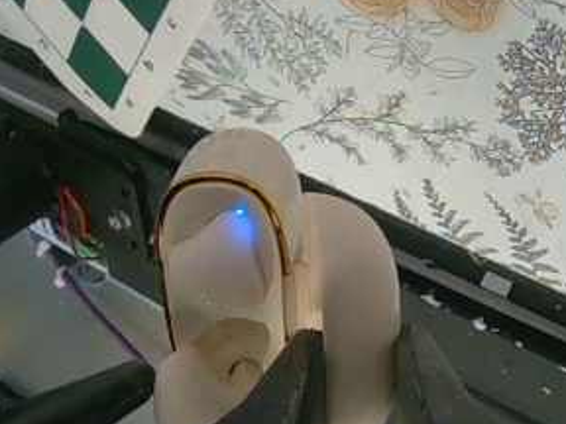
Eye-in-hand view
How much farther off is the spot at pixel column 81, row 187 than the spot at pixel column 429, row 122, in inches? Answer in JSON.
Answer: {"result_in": 7.9}
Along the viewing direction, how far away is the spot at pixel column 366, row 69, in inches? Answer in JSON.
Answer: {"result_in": 13.8}
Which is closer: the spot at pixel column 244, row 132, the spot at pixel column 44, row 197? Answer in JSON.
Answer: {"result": "spot at pixel column 244, row 132"}
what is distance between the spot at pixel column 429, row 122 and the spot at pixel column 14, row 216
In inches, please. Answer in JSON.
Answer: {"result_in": 11.8}
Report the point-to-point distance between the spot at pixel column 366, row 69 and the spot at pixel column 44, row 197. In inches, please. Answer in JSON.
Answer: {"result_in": 11.0}
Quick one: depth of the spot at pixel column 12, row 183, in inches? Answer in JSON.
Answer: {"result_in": 21.1}
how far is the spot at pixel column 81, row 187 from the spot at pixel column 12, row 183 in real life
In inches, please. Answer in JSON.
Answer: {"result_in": 1.6}
